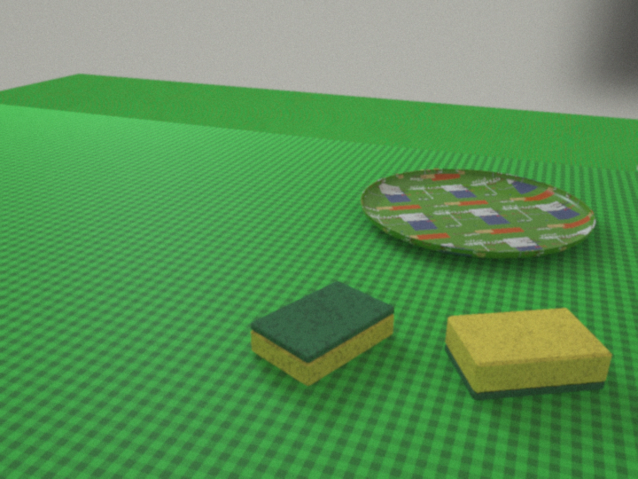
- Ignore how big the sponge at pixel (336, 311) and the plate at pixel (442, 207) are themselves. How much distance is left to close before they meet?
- 13.0 cm.
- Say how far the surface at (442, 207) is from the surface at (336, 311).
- 31.2 cm.
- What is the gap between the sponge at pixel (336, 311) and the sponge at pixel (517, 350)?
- 4.3 cm.
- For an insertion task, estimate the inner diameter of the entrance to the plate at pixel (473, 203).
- 26.0 cm.
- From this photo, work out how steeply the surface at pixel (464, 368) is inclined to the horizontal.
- 89 degrees.
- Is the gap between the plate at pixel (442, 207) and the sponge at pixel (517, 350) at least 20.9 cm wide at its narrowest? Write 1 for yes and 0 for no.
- 0
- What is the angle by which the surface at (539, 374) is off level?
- 90 degrees.
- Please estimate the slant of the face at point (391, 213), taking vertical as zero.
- 90 degrees.
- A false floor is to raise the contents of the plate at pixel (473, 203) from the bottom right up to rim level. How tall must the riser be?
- 1.5 cm.
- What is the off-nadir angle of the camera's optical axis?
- 66 degrees.
